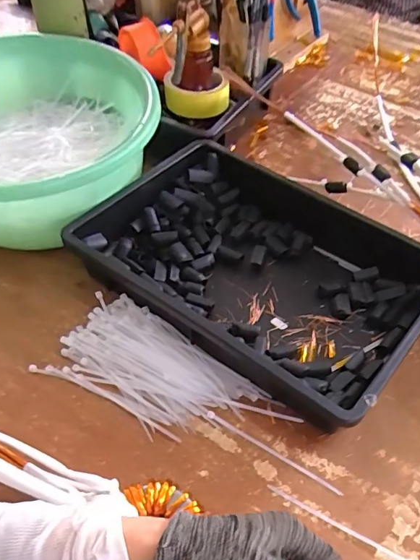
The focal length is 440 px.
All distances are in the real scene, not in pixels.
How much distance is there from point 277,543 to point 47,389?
0.292 metres

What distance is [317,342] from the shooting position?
0.469 meters

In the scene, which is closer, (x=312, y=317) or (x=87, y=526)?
(x=87, y=526)

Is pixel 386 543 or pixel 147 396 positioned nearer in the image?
pixel 386 543

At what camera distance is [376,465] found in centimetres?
37.1

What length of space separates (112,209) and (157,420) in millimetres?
264

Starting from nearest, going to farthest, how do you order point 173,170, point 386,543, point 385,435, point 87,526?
point 87,526
point 386,543
point 385,435
point 173,170

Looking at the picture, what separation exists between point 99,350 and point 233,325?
144 millimetres

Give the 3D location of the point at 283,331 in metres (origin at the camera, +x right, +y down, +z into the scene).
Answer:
(0.084, 0.067, 0.484)

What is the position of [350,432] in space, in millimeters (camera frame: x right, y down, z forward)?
(139, 154, 394)

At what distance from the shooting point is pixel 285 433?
398 mm

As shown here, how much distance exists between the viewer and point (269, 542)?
230mm

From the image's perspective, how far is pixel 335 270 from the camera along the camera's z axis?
0.548m

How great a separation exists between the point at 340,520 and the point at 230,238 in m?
0.363

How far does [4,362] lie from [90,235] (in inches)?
6.52

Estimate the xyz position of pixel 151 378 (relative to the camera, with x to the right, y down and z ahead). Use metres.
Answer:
(-0.057, 0.108, 0.433)

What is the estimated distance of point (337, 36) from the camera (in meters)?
1.003

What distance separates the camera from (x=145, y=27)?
0.789m

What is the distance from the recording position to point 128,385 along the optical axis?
43.1 cm

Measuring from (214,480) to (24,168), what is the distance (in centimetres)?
41.6

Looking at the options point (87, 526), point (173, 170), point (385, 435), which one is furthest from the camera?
point (173, 170)

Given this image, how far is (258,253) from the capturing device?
54.9 cm
